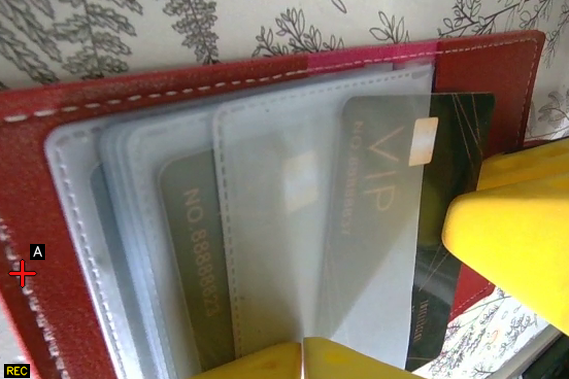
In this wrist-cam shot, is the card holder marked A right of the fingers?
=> No
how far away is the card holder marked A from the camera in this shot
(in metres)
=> 0.060
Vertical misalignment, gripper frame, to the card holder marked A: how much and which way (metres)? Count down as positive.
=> -0.037
